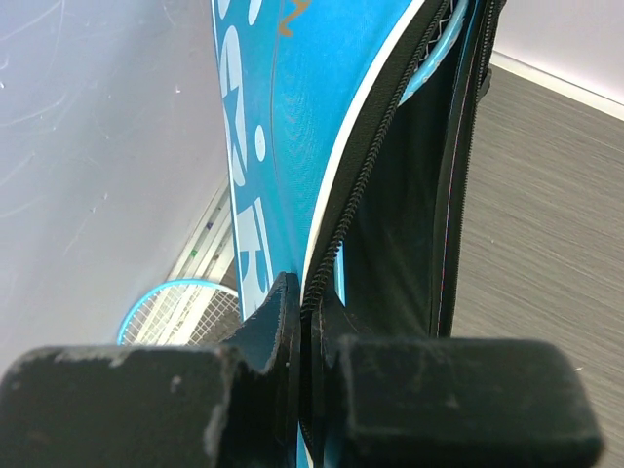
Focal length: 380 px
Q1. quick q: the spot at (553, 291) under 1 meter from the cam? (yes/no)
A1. yes

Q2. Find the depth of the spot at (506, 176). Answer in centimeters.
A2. 49.4 centimeters

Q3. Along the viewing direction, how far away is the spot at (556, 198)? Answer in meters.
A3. 0.488 meters

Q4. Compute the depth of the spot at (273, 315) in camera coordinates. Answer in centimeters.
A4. 10.0 centimeters

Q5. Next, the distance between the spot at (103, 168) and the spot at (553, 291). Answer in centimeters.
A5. 50.9 centimeters

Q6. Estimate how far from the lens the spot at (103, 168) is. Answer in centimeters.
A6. 31.5 centimeters

